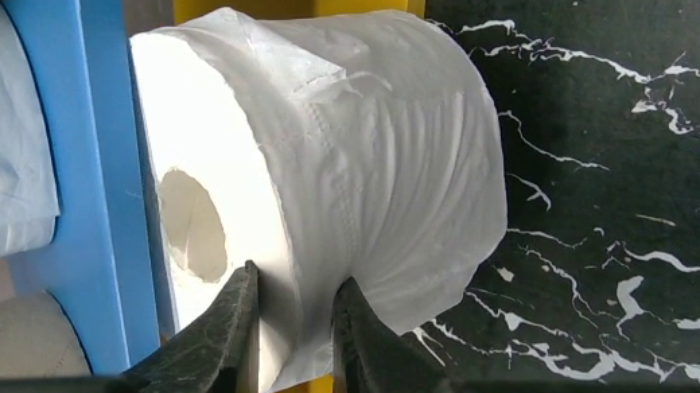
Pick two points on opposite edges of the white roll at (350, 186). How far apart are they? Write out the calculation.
Actual size ≈ 11.2 cm
Edges: (159, 216), (503, 164)
Size in pixels = √((503 − 159)² + (216 − 164)²) = 348 px
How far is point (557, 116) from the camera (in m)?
0.191
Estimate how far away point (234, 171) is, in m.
0.129
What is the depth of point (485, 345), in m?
0.241
